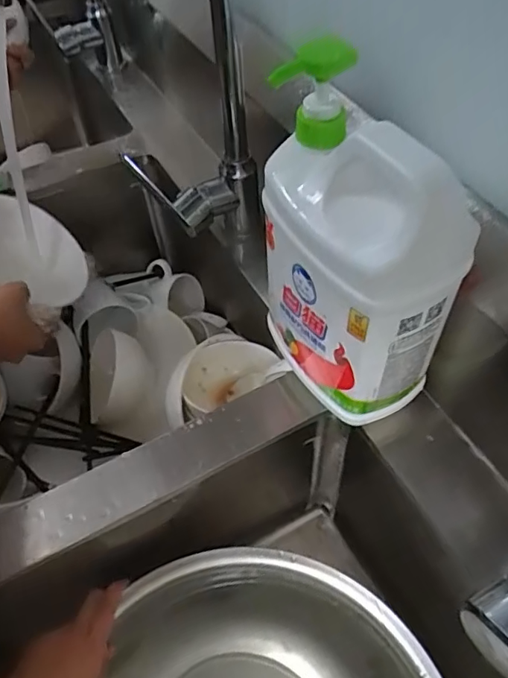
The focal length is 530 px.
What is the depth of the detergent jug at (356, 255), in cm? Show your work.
Endpoints: (336, 35), (359, 426)
True span ~ 27.0 cm
Span in pixels = sqrt((359 - 336)**2 + (426 - 35)**2) = 392 px
Depth = focal length * true span / span in pixels = 530 * 27.0 / 392 = 36.5 cm
